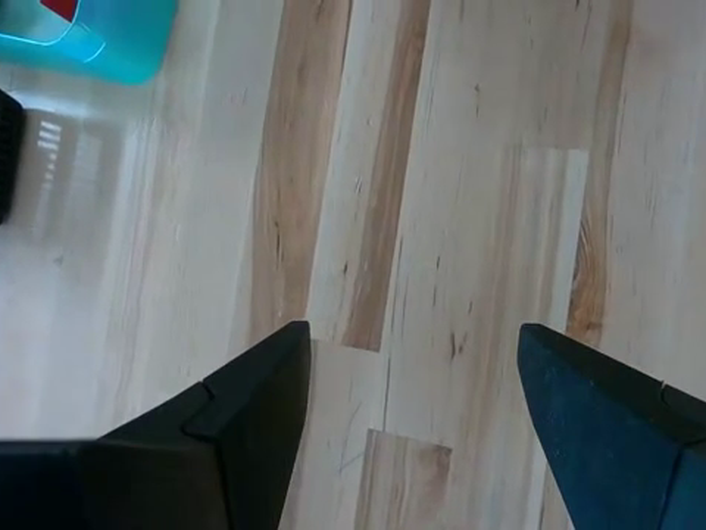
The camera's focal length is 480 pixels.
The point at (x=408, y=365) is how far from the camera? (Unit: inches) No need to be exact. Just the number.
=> 10
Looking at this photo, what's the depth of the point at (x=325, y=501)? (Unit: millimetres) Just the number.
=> 249
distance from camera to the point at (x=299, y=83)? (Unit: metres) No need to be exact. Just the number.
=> 0.27
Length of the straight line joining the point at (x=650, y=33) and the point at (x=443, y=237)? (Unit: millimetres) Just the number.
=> 136
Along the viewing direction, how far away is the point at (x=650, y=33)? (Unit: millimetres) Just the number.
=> 217
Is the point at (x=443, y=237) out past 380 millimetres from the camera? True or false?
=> false
